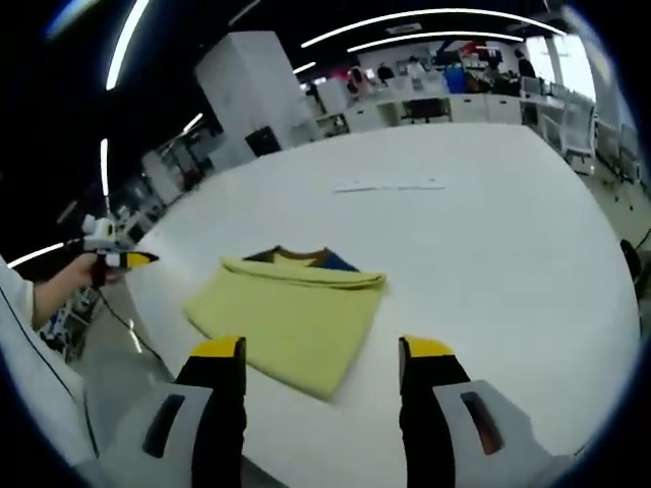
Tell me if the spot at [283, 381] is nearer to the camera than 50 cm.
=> Yep.
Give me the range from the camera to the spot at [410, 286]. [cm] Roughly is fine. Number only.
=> 27
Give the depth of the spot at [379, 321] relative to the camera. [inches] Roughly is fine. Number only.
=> 10
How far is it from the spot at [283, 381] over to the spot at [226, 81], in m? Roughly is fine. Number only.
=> 3.53
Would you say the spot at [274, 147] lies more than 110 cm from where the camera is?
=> Yep.
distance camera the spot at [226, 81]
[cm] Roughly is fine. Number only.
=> 226
